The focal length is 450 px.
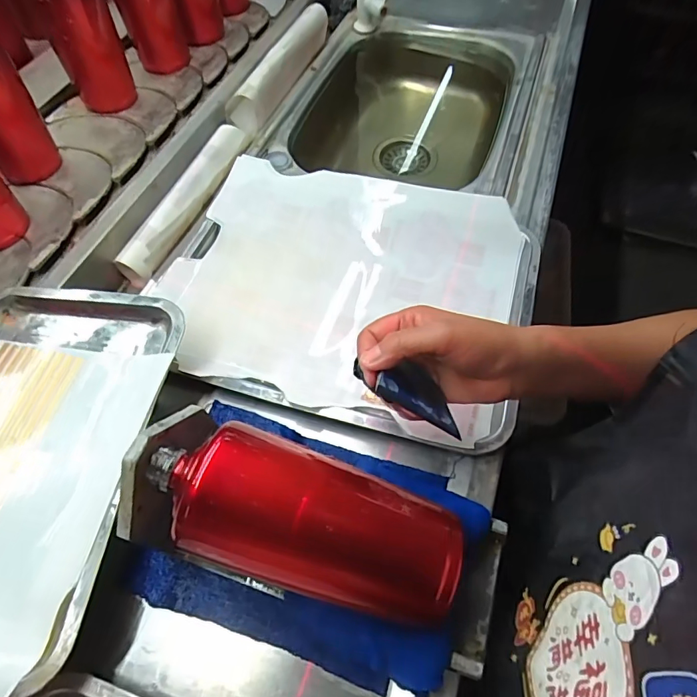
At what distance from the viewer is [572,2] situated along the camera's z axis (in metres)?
0.873

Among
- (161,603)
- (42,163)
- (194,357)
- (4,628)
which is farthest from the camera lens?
(42,163)

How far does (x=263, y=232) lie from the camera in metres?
0.546

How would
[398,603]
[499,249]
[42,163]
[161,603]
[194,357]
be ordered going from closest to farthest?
[398,603]
[161,603]
[194,357]
[499,249]
[42,163]

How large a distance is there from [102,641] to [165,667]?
50 mm

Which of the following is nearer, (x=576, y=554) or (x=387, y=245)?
(x=576, y=554)

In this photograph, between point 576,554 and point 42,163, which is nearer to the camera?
point 576,554

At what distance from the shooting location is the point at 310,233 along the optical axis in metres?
0.542

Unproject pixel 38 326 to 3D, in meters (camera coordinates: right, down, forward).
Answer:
(-0.292, -0.020, 0.432)

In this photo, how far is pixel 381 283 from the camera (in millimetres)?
503

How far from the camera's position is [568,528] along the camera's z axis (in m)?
0.302

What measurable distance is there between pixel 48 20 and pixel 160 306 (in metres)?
0.442

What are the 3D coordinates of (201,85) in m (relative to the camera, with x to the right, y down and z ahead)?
(-0.221, -0.397, 0.697)

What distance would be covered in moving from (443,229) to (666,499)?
366 millimetres

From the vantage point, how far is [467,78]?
861 mm

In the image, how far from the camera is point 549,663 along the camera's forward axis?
264 mm

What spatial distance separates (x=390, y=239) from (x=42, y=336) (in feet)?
1.204

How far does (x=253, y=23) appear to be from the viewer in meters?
0.785

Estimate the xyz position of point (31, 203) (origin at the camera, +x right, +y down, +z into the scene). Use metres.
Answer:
(-0.385, -0.176, 0.561)

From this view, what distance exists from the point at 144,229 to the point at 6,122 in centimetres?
20.7

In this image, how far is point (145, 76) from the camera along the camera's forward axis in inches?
28.33

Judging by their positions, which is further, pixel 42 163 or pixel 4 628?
pixel 42 163

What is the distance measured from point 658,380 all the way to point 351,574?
22.4 centimetres
